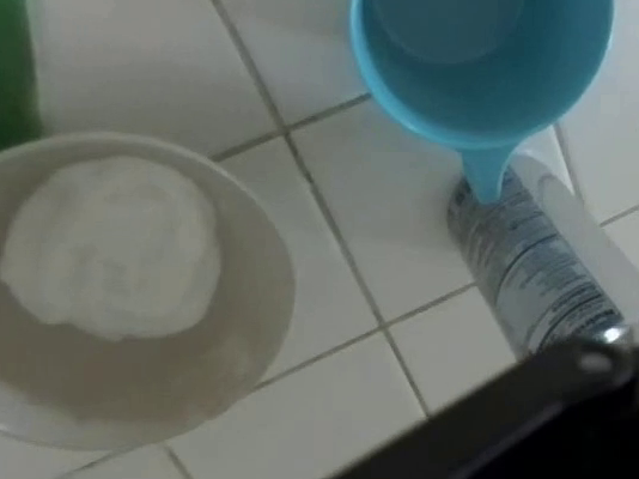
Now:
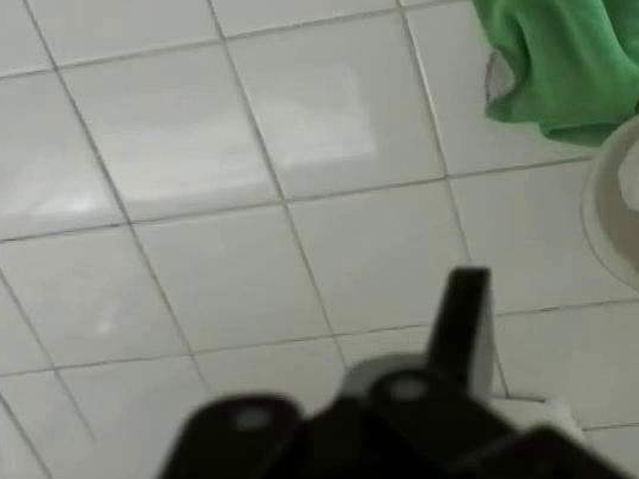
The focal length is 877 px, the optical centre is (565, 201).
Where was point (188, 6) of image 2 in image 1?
out of view
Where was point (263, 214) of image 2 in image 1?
out of view
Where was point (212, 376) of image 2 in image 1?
out of view
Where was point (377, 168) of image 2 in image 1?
out of view
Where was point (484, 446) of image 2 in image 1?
on the gripper
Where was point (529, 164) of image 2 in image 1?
out of view
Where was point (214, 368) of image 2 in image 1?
out of view
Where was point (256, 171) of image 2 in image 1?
out of view
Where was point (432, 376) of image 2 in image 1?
on the gripper
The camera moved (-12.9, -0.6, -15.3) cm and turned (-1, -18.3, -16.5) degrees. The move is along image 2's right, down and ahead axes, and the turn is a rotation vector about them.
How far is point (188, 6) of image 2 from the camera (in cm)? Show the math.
In image 1: out of view, so can't triangulate
Depth ≈ 52.0 cm
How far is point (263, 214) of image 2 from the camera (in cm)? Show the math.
In image 1: out of view, so can't triangulate
Depth ≈ 58.6 cm
